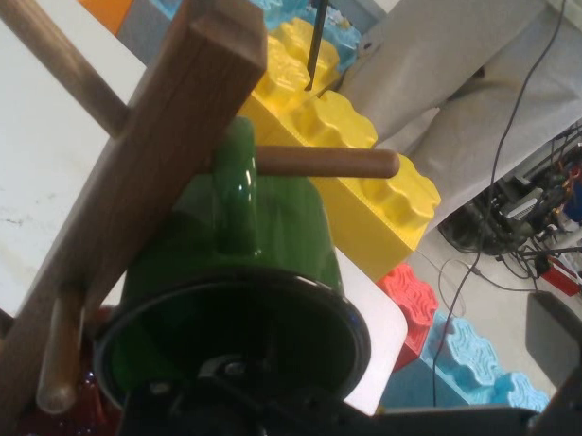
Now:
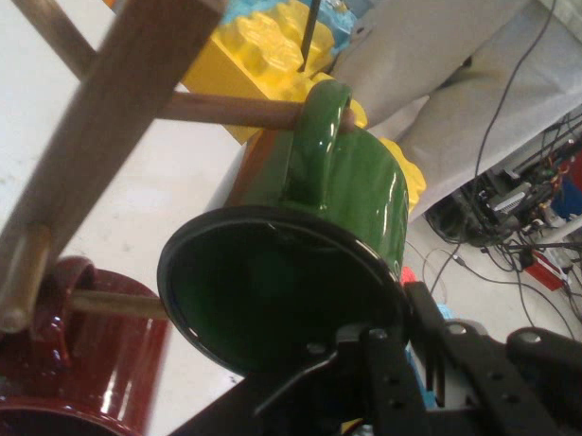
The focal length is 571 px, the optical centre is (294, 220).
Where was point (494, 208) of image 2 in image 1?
[507, 215]
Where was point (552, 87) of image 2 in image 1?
[567, 93]
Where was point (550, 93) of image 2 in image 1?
[565, 99]
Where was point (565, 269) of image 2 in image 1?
[581, 273]
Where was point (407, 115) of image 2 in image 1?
[417, 128]
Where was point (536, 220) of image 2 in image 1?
[549, 226]
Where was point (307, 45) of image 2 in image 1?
[313, 64]
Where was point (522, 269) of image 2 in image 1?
[539, 275]
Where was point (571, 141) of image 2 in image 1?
[580, 144]
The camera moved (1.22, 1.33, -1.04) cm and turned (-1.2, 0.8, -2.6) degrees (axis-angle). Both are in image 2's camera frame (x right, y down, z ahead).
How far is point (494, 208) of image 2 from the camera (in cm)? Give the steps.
In image 1: (507, 215)
Lens distortion: small
Without the rotation = (507, 215) rotated by (1.2, -0.8, 2.6) degrees = (498, 213)
Shift in y = 213 - 208 = 5 px, too small to triangulate
Estimated depth ≈ 194.1 cm
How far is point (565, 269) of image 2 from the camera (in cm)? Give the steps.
In image 1: (581, 273)
Lens distortion: small
Without the rotation = (581, 273) rotated by (1.2, -0.8, 2.6) degrees = (568, 273)
Shift in y = 273 - 269 = 4 px, too small to triangulate
Estimated depth ≈ 237.6 cm
